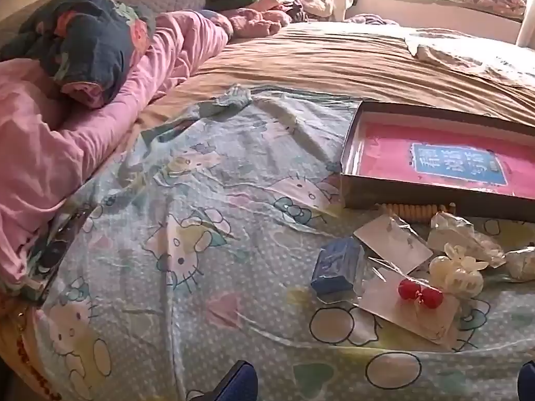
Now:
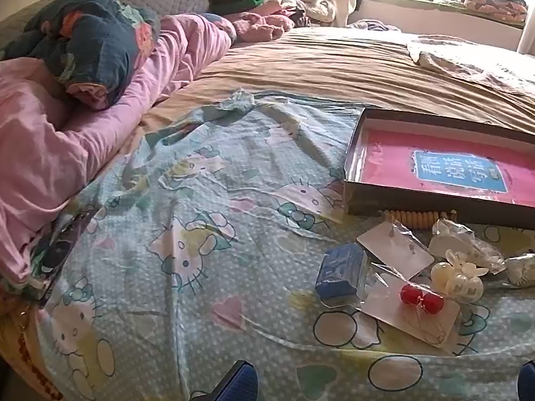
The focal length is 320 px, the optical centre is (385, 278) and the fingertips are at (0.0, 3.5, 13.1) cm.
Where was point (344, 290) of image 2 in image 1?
[341, 286]
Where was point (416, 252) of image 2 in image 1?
[414, 246]
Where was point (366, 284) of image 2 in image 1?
[364, 279]
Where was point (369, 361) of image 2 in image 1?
[367, 359]
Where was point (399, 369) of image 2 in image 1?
[397, 366]
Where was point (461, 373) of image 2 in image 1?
[461, 370]
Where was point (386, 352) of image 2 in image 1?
[384, 348]
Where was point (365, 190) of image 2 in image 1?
[363, 184]
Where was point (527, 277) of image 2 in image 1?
[528, 271]
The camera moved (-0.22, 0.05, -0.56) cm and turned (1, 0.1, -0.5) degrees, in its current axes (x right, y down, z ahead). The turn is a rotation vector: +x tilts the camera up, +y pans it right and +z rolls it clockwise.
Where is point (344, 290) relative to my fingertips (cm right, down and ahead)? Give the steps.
Same point in image 1: (341, 286)
Lens distortion: small
With the camera's turn undone = (341, 286) rotated by (-1, -0.1, 0.5) degrees = (340, 291)
Parallax in x = 340 - 344 = -4 px, too small to triangulate
Depth ≈ 23.1 cm
Right of the camera = (x - centre x) · depth / focal length = (344 - 385) · 23.1 / 320 = -3.0 cm
Down from the camera = (y - centre y) · depth / focal length = (290 - 278) · 23.1 / 320 = 0.9 cm
From the fingertips = (right, down, depth) - fingertips = (-3.0, 0.9, 23.1) - (0.0, 3.5, 13.1) = (-3.0, -2.6, 10.0) cm
Is that point where the fingertips would close? no
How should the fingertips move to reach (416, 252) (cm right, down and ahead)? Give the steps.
Same point in image 1: (414, 246)
Lens distortion: small
With the camera's turn undone = (414, 246) rotated by (-1, -0.1, 0.5) degrees = (414, 252)
Parallax in x = 414 - 416 = -2 px, too small to triangulate
Depth ≈ 28.3 cm
Right of the camera = (x - centre x) · depth / focal length = (416 - 385) · 28.3 / 320 = 2.7 cm
Down from the camera = (y - centre y) · depth / focal length = (252 - 278) · 28.3 / 320 = -2.3 cm
From the fingertips = (right, down, depth) - fingertips = (2.7, -2.3, 28.3) - (0.0, 3.5, 13.1) = (2.7, -5.8, 15.2) cm
Is that point where the fingertips would close? no
